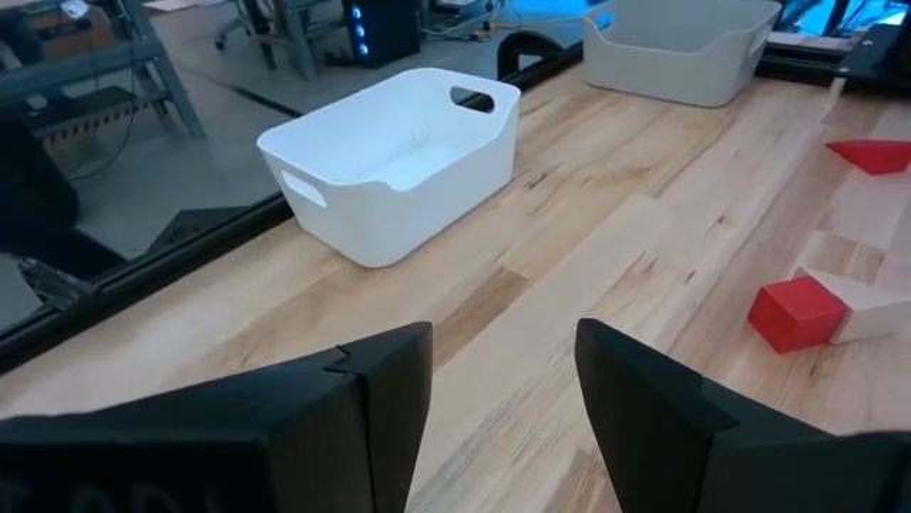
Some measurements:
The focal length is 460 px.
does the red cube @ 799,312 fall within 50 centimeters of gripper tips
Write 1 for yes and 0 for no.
1
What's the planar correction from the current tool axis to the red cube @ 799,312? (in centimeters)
Right 17.8 centimeters, then down 5.8 centimeters.
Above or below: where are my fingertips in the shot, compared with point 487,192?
Below.
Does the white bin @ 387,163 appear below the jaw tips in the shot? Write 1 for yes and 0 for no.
0.
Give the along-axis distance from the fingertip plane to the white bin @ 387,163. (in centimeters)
39.1 centimeters.
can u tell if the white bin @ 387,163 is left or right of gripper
Left.
